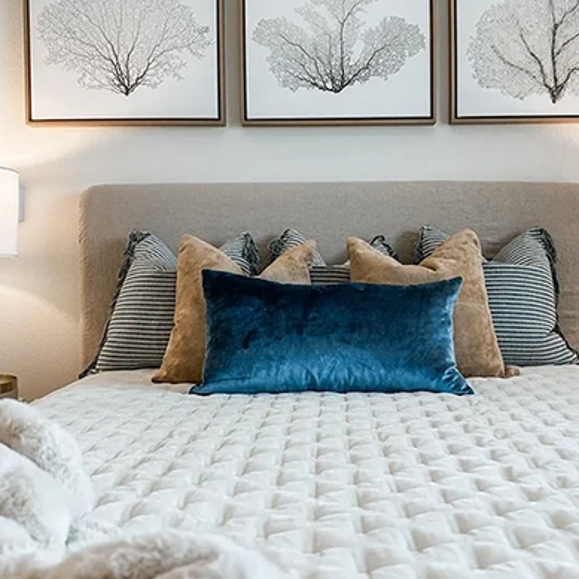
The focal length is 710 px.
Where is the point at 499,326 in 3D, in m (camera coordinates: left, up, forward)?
(-0.63, -0.11, 2.10)

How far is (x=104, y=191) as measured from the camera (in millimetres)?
2531

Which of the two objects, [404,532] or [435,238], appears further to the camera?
[435,238]

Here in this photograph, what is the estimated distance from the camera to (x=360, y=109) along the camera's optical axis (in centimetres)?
255

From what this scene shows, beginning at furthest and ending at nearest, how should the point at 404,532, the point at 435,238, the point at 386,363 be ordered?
the point at 435,238 > the point at 386,363 > the point at 404,532

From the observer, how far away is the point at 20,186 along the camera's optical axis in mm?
2618

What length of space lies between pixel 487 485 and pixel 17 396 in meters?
1.84

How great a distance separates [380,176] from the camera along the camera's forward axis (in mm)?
2571

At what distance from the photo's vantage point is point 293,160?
2585 millimetres

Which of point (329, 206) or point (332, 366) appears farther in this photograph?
point (329, 206)

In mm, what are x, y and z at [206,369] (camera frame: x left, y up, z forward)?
(205, -198, 1791)

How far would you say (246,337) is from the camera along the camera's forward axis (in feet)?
5.76

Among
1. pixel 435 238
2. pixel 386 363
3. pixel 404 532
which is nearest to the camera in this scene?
pixel 404 532

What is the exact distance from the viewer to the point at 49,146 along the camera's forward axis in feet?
8.59

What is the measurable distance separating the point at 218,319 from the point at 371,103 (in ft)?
3.79

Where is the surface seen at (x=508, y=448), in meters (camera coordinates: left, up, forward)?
(-0.36, -0.26, 1.17)

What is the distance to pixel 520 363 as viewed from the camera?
83.1 inches

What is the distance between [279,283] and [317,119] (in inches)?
37.3

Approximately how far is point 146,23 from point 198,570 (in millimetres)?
2417

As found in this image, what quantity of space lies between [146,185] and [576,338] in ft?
5.25

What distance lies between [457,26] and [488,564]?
2.21 metres

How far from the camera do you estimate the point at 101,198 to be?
99.3 inches

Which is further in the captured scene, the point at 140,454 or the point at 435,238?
the point at 435,238
